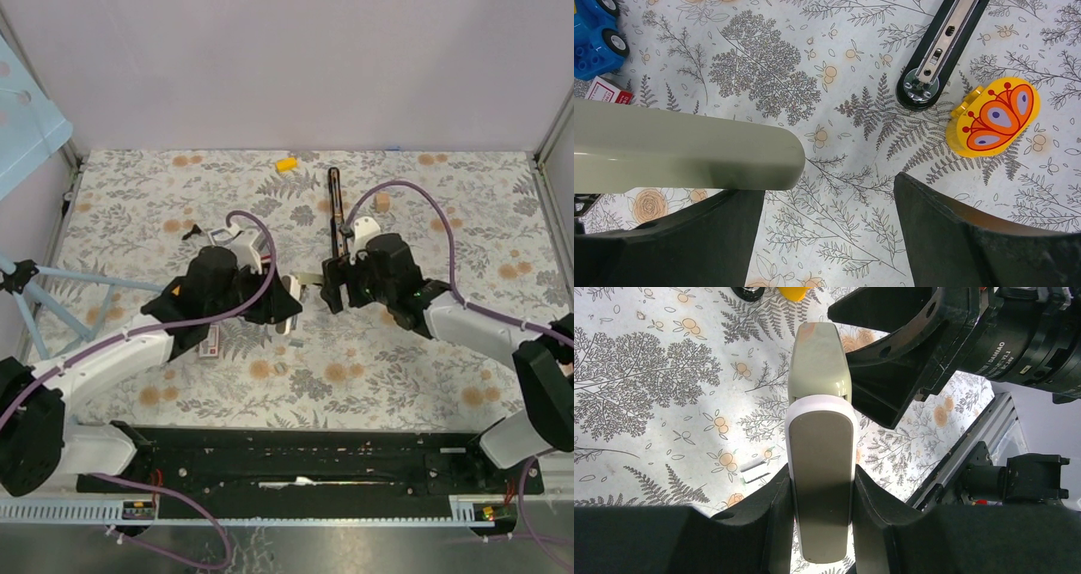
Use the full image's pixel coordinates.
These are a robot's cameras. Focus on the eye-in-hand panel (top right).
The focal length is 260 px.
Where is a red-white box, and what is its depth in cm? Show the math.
Pixel: (607, 91)
Endpoints: (590, 87), (632, 93)
Apparent size = √((632 - 590)² + (93 - 87)²) = 42 px
Real size ≈ 4.2 cm
Distance = focal length · real size / apparent size = 260 · 4.2 / 42 = 26.0 cm
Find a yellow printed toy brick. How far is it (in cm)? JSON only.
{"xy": [993, 117], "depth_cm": 18.3}
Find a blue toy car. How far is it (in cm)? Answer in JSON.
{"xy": [595, 35], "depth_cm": 25.1}
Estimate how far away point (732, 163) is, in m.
0.100
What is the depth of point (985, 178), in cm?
21.0
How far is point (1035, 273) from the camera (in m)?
0.051
